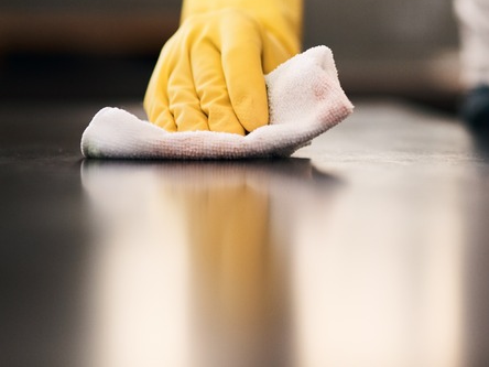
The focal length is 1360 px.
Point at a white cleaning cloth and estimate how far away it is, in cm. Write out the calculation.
Pixel: (283, 133)
Edge pixels: (85, 153), (345, 94)
Apparent size = √((345 - 85)² + (153 - 94)²) = 267 px
True size ≈ 22.2 cm
Depth = focal length × true size / apparent size = 1360 × 22.2 / 267 = 113.1 cm
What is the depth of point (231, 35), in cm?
126.4
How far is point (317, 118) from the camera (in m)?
1.129
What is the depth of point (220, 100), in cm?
120.2
